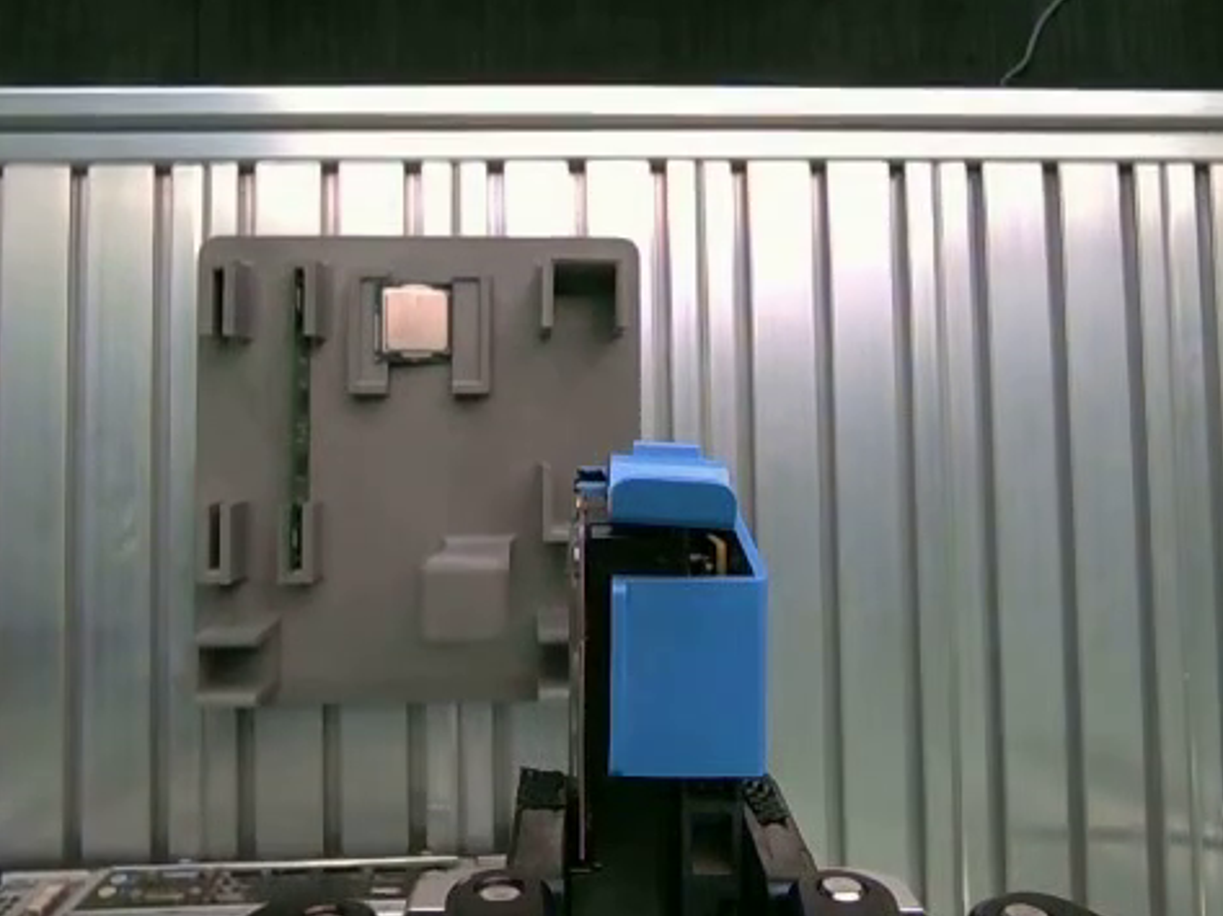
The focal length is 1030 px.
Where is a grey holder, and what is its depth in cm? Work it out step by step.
Position in the image: (404, 399)
Edges: (417, 239), (417, 699)
Span in pixels = 699 - 239 = 460 px
Physical span ~ 21.4 cm
Depth = focal length * physical span / span in pixels = 1030 * 21.4 / 460 = 47.9 cm
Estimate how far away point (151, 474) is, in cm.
47.6
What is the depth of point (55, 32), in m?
1.305
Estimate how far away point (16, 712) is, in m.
0.467
